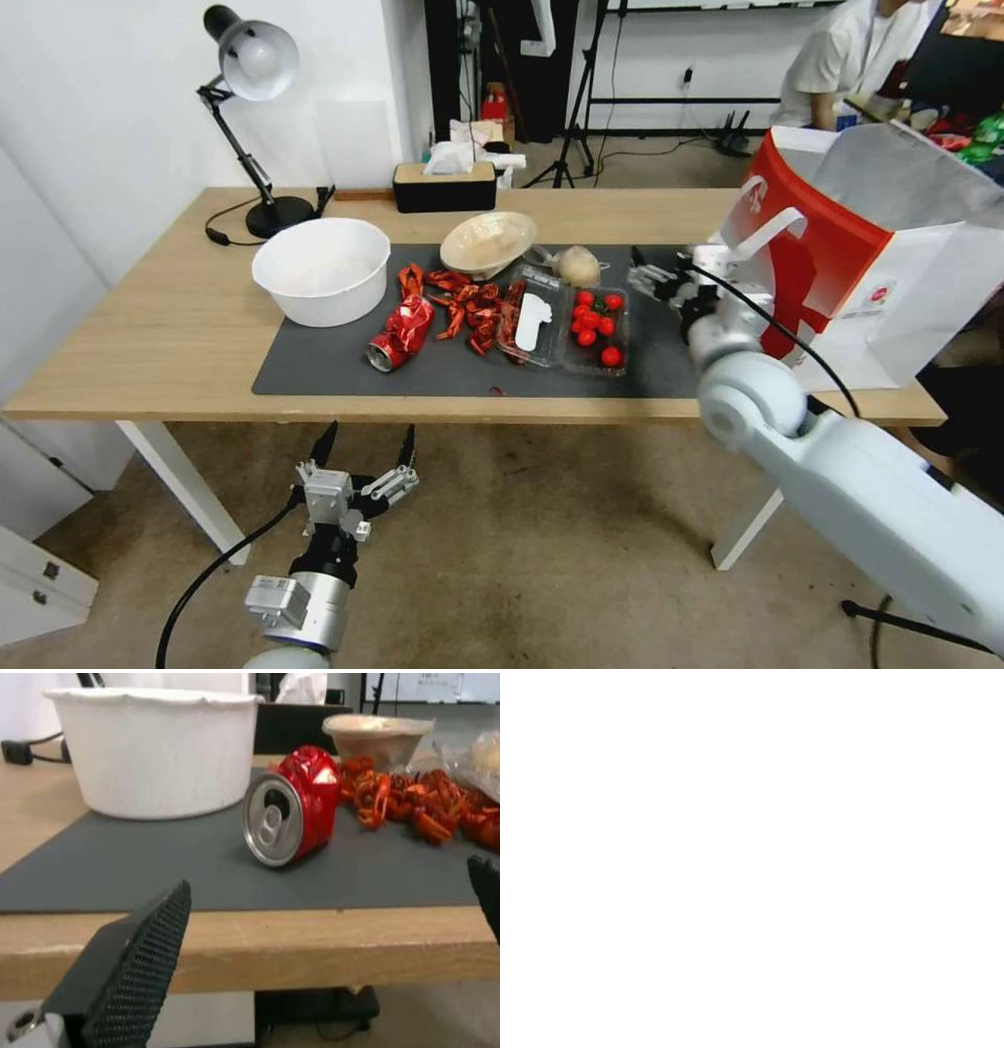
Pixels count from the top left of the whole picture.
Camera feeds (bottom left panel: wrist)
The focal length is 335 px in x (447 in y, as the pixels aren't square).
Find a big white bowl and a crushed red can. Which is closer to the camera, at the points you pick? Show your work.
Big white bowl: at (155, 746), depth ~ 30.3 cm
Crushed red can: at (292, 804), depth ~ 24.2 cm
Comparison: 24.2 < 30.3
Closer: crushed red can
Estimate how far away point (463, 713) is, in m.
2.782
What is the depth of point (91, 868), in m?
0.247
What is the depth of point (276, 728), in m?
0.682
